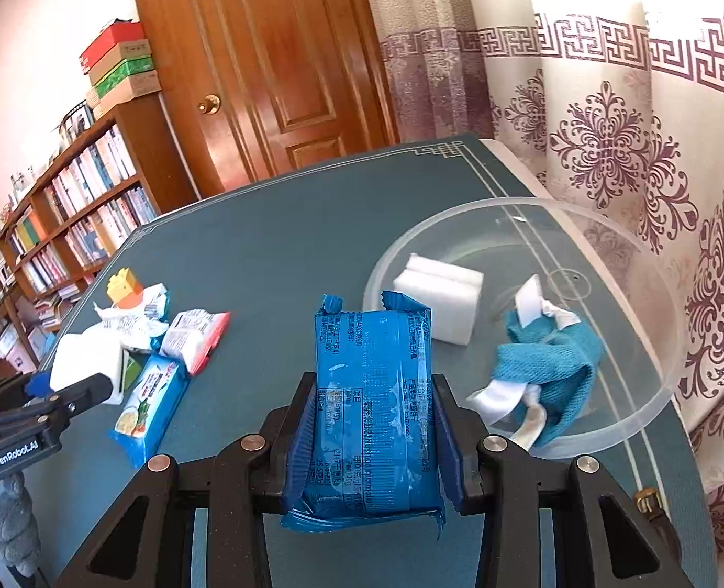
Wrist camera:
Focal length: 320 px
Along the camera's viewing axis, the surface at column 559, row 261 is 9.3 inches out.
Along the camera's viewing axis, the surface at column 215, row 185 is 43.2 inches out.
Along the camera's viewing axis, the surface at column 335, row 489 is 3.6 inches out.
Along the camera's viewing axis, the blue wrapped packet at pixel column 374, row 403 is 4.2 inches out.
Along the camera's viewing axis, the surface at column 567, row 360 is 4.7 inches out.
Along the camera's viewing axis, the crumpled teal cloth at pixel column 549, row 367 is 4.8 inches out.
